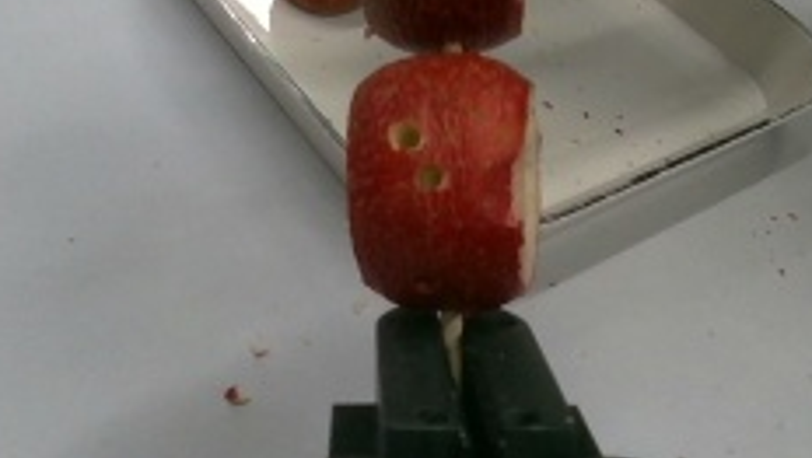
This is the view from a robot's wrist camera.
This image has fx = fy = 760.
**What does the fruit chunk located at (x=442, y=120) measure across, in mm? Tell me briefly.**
Something like 21 millimeters.

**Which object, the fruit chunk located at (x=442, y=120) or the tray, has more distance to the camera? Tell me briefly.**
The tray.

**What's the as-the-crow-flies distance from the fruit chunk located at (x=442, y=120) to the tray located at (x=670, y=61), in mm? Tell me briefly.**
171 millimeters or so.

